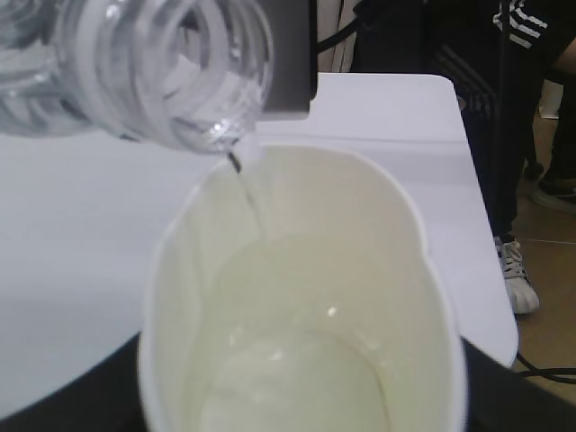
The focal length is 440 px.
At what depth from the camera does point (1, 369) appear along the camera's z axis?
0.184 m

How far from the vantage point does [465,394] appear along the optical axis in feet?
0.227

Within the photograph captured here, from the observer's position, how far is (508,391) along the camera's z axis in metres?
0.071

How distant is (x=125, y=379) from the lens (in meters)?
0.076

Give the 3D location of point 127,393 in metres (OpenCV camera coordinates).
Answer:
(-0.026, 0.031, 0.071)

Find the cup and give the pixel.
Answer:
(424,270)

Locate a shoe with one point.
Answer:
[517, 274]

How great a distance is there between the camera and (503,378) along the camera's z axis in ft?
0.245

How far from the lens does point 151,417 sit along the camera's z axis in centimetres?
7.0

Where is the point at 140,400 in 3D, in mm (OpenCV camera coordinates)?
(-23, 31, 69)

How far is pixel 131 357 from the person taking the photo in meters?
0.083

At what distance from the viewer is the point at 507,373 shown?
0.076 m
